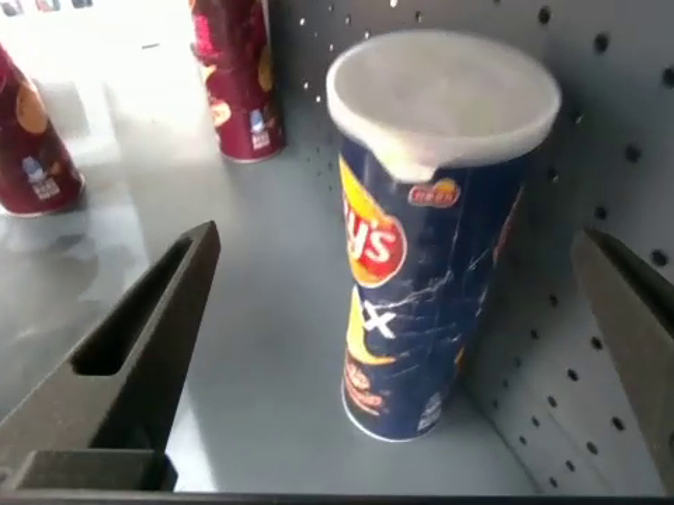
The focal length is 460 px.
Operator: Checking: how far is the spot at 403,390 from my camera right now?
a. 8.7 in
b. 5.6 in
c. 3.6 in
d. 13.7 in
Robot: a. 8.7 in
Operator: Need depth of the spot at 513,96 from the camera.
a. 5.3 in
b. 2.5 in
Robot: a. 5.3 in
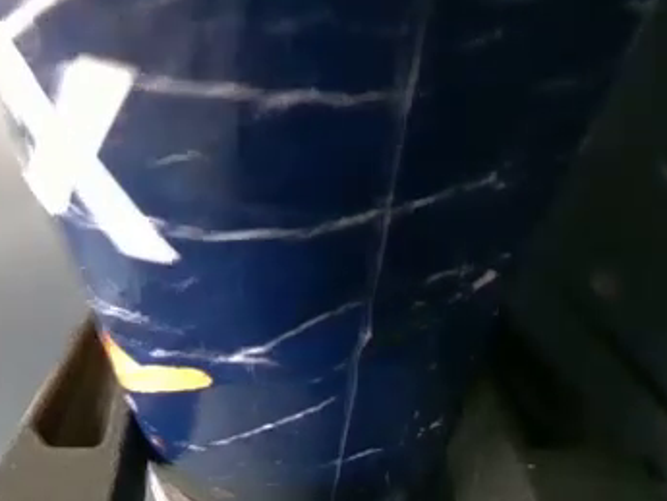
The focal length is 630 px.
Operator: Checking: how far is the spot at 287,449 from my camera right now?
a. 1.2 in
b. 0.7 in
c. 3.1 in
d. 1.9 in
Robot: c. 3.1 in
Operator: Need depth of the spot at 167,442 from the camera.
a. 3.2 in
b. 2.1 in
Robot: a. 3.2 in
